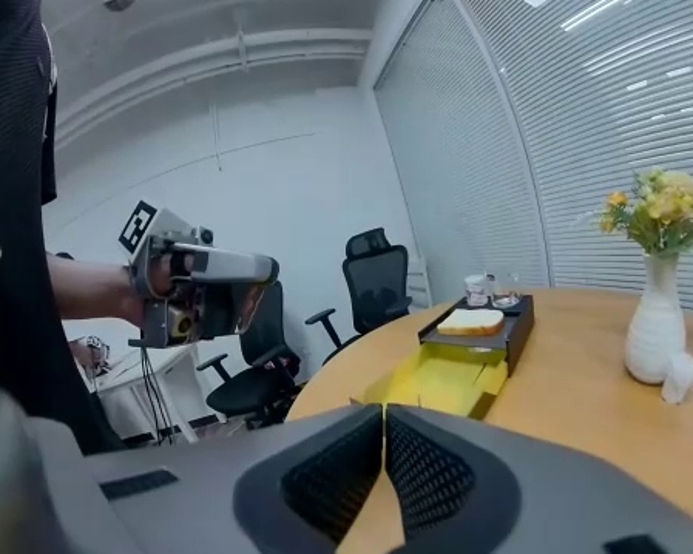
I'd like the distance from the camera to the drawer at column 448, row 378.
40.1 centimeters
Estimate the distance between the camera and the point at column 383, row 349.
64.3 centimeters
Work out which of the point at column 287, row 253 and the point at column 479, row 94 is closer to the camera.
The point at column 479, row 94
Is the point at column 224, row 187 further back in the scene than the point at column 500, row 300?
Yes
